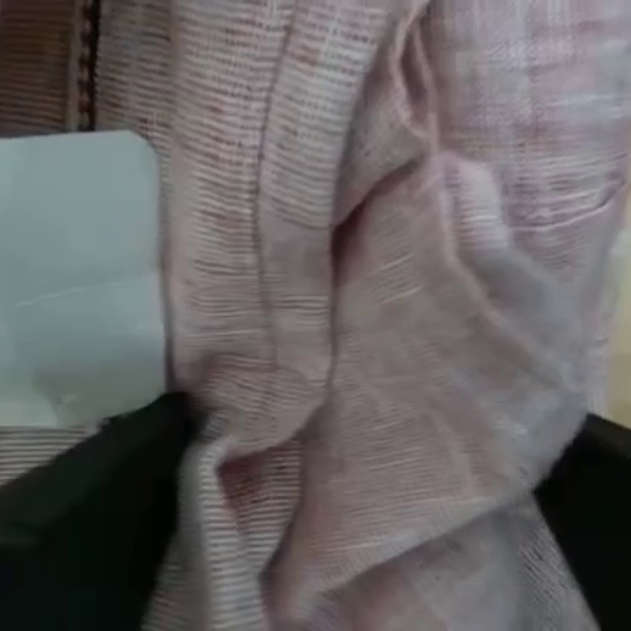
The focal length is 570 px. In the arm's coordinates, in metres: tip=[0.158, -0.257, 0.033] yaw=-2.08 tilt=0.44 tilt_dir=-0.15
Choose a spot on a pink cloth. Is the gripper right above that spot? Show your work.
Pink cloth: at (398, 263)
Spot straight below the gripper: (349, 415)
Gap right in the image ~ 0.010 m
Gap up in the image ~ 0.026 m
Image right, in the arm's axes = (cos(yaw), sin(yaw)) = (cos(-2.08), sin(-2.08)) = (-0.487, -0.873)
Image up, in the arm's axes = (-sin(yaw), cos(yaw)) = (0.873, -0.487)
Move = gap right * image right + gap up * image up = 0.010 * (-0.487, -0.873) + 0.026 * (0.873, -0.487) = (0.018, -0.021) m
Goal = tip + move = (0.158, -0.257) + (0.018, -0.021) = (0.176, -0.278) m
Distance to move = sqrt(0.018**2 + (-0.021)**2) = 0.028 m
Lined up (within 0.02 m)? 0.028 >= 0.02, so no
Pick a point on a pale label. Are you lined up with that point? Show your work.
Pale label: at (13, 263)
Spot straight below the gripper: (349, 415)
Gap right in the image ~ -0.054 m
Gap up in the image ~ 0.027 m
Image right, in the arm's axes = (cos(yaw), sin(yaw)) = (cos(-2.08), sin(-2.08)) = (-0.487, -0.873)
Image up, in the arm's axes = (-sin(yaw), cos(yaw)) = (0.873, -0.487)
Move = gap right * image right + gap up * image up = -0.054 * (-0.487, -0.873) + 0.027 * (0.873, -0.487) = (0.050, 0.034) m
Goal = tip + move = (0.158, -0.257) + (0.050, 0.034) = (0.208, -0.223) m
Distance to move = sqrt(0.050**2 + 0.034**2) = 0.060 m
Lined up (within 0.02 m)? 0.060 >= 0.02, so no
